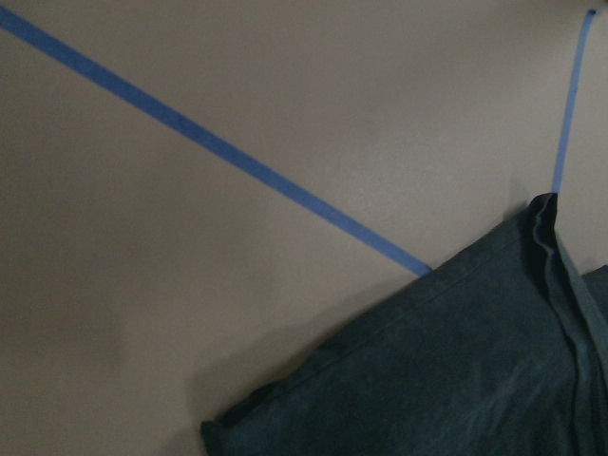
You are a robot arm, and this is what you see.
Prompt: Identify the one closer to the camera: the spot at [102, 295] or the spot at [407, 91]. Reply in plain English.
Response: It's the spot at [102, 295].

Prompt: Quick sanity check: the spot at [473, 239] more than 14 centimeters out from the camera?
Response: Yes

Prompt: Less than 40 centimeters between the lens and the spot at [87, 58]?
Response: Yes

